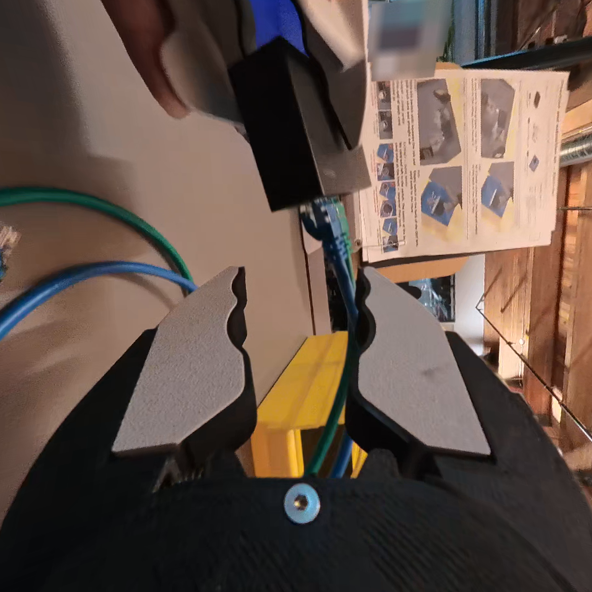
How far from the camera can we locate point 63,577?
1.72 inches

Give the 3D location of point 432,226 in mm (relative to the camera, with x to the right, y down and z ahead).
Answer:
(236, -121, 524)

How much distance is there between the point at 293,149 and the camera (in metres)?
0.111

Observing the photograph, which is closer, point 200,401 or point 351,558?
point 351,558

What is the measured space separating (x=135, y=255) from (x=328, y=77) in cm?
14.4

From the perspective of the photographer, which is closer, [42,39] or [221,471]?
[221,471]

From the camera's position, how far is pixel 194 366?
80mm

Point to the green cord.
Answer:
(335, 418)

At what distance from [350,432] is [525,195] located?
68.0 centimetres

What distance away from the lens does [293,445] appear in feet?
0.962

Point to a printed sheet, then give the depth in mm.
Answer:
(462, 168), 514 mm

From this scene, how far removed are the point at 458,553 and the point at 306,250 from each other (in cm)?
53.4

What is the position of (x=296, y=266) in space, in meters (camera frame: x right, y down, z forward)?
(0.002, -0.050, 0.516)

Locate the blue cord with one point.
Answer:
[345,291]

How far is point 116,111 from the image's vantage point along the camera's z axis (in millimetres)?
178

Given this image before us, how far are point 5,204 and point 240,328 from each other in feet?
0.356

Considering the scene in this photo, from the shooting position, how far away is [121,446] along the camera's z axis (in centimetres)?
6.3

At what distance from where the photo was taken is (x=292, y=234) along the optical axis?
503 millimetres

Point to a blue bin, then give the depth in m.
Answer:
(263, 1), 0.236 m

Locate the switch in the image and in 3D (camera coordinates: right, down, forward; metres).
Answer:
[283,128], at (-0.004, -0.060, 0.110)

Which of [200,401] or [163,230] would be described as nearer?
[200,401]

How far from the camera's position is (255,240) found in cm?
36.1
